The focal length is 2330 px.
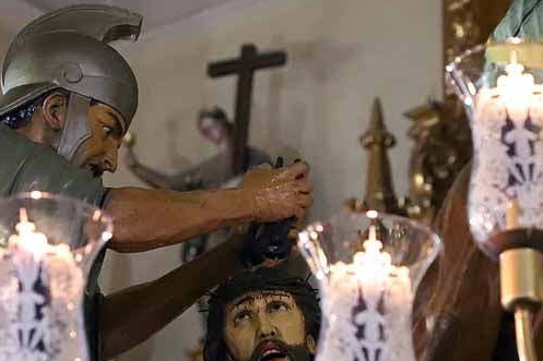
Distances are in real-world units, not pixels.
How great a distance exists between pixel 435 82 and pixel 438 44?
6.7 inches

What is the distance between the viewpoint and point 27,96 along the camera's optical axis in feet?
13.5

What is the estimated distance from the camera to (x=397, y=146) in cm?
772

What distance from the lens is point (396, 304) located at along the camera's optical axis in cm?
281

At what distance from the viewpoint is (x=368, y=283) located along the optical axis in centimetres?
281

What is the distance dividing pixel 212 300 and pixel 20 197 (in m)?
1.65

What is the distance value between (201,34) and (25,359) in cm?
587

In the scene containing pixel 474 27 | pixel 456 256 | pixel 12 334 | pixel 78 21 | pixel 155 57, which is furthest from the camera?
pixel 155 57

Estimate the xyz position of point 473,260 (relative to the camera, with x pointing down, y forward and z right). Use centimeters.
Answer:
(12, 347, 30)

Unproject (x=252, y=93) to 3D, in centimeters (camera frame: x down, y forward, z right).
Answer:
(-31, 824, -7)

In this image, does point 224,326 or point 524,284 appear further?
point 224,326

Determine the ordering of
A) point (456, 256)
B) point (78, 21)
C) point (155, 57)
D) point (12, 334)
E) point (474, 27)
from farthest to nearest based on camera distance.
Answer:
1. point (155, 57)
2. point (474, 27)
3. point (78, 21)
4. point (456, 256)
5. point (12, 334)

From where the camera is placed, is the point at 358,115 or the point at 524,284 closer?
the point at 524,284

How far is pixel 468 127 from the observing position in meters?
6.97

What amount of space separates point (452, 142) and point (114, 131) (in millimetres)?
3045

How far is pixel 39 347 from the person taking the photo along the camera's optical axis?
2759 mm

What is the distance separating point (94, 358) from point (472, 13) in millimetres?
3468

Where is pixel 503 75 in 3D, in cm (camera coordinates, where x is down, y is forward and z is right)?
(-13, 294, 29)

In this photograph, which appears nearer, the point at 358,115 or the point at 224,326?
the point at 224,326

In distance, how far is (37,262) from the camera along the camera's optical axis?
279 centimetres

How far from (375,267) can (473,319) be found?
0.66 m

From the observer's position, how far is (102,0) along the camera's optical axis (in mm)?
8662

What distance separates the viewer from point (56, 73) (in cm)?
416
